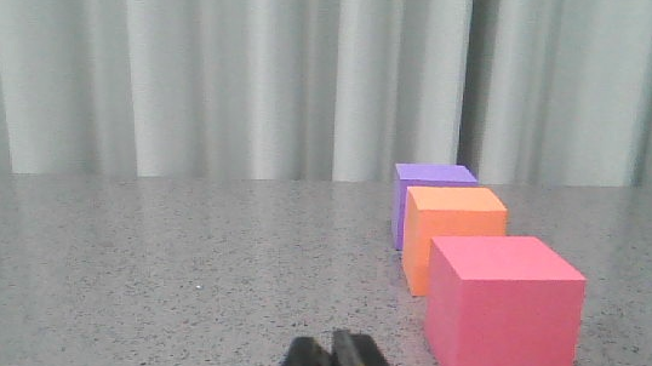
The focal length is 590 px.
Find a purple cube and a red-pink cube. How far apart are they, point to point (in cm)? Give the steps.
Purple cube: at (410, 175), depth ~ 48.5 cm
Red-pink cube: at (504, 296), depth ~ 28.3 cm
Gap across the image ~ 8.2 cm
Depth gap = 48.5 - 28.3 = 20.2 cm
Distance = sqrt(gap across the image**2 + depth gap**2) = sqrt(8.2**2 + 20.2**2) = 21.8 cm
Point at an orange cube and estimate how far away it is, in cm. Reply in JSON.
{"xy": [438, 211], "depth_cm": 38.5}
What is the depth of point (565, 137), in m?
0.73
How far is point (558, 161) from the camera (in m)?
0.74
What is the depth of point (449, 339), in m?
0.30
